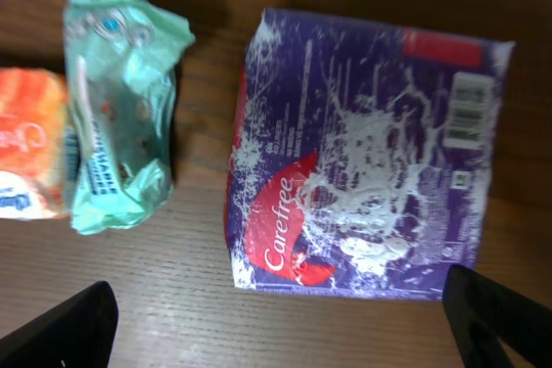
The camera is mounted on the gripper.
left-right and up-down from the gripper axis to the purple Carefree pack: right by 3.9 centimetres, then up by 2.1 centimetres
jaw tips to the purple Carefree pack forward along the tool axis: 5.7 centimetres
